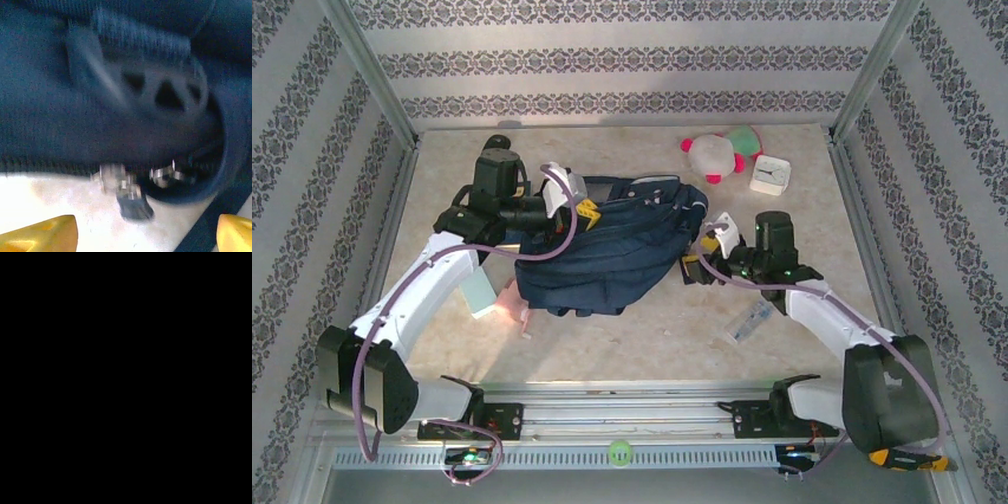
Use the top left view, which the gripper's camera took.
In the eye-in-hand camera, how far vertically is the dark strap @ (206, 243) from the gripper's approach line? [mm]
=> down: 97mm
Along the gripper's forward direction, how far do the fingertips have left to the dark strap @ (206, 243)? [mm]
=> roughly 73mm
Work out how far left or right the dark strap @ (206, 243) is from the claw. [mm]
=> right: 51mm
